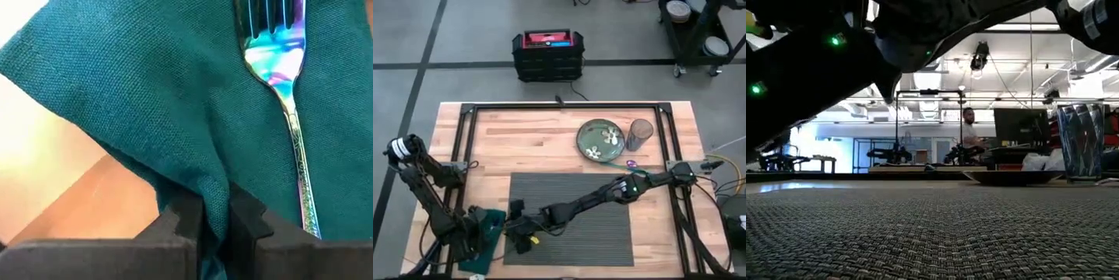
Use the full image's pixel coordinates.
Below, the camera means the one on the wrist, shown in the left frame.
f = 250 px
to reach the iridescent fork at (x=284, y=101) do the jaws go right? Yes.
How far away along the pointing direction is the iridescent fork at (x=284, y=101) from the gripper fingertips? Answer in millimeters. Around 6 mm forward.
